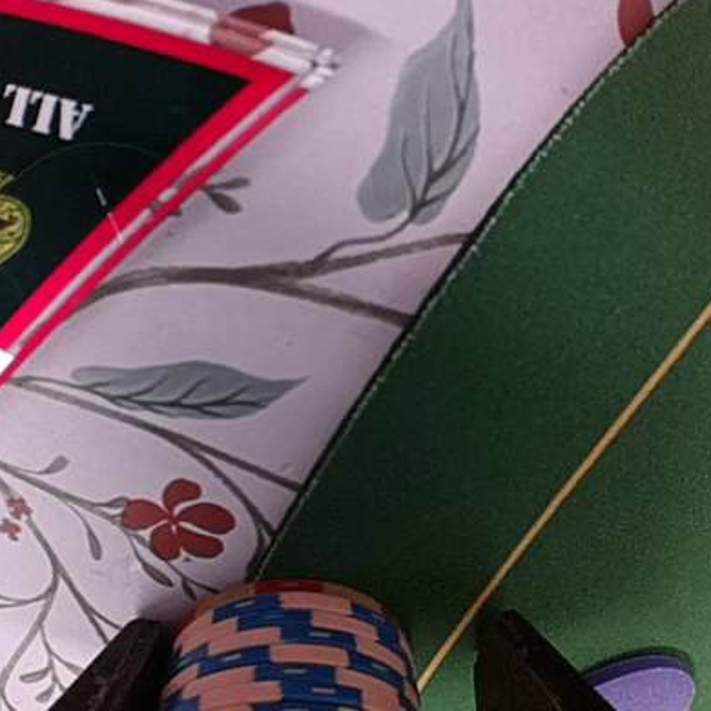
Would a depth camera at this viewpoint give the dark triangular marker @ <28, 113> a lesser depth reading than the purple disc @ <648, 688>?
Yes
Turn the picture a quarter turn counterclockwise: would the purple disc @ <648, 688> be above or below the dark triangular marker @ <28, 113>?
Above
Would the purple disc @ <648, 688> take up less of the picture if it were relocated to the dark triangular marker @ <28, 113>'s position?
No
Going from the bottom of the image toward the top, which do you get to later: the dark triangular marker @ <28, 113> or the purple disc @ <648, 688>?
The dark triangular marker
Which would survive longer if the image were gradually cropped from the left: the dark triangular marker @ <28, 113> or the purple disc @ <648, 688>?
The purple disc
